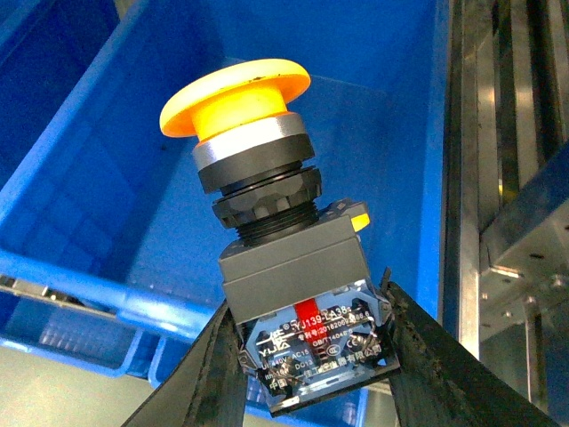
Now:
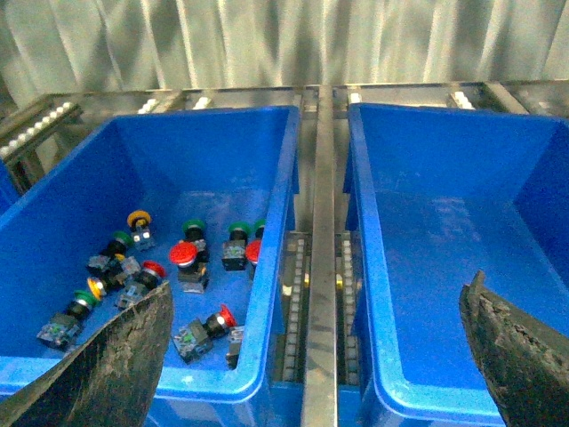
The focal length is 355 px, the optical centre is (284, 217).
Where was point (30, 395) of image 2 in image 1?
on the gripper
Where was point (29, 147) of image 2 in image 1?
out of view
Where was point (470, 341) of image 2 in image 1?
on the gripper
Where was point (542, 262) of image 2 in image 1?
out of view
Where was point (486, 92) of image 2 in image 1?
out of view
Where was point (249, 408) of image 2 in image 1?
out of view
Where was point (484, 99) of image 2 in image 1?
out of view
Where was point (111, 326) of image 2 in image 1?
on the gripper
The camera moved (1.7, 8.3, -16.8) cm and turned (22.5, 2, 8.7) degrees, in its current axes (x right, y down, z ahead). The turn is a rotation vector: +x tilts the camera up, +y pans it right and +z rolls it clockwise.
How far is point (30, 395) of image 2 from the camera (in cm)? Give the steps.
In image 1: it moves with the camera, so can't triangulate
Depth by eye: about 6.2 cm
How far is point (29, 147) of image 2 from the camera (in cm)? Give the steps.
In image 1: out of view, so can't triangulate
Depth by eye: about 81.9 cm
